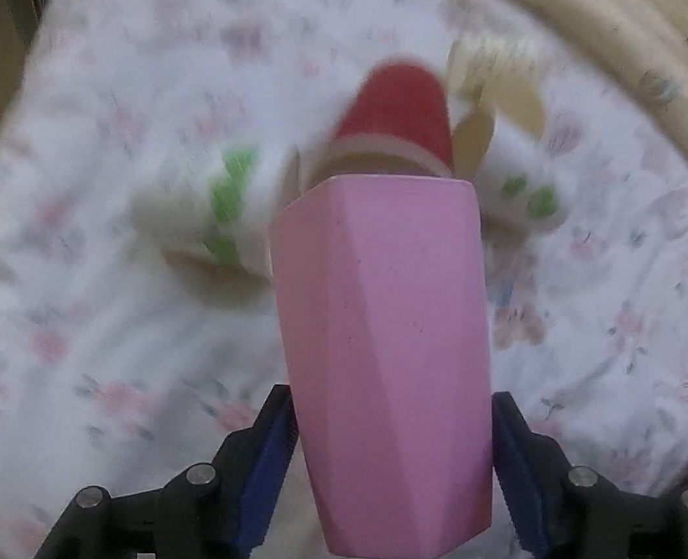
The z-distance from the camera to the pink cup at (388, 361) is 0.09 m.
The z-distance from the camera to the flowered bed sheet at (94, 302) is 0.21 m.
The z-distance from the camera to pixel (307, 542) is 0.17 m.
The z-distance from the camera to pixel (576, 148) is 0.32 m.
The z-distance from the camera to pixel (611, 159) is 0.32 m.
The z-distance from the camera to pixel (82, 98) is 0.24 m.
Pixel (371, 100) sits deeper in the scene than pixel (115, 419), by 0.06 m.
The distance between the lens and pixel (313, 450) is 0.10 m.
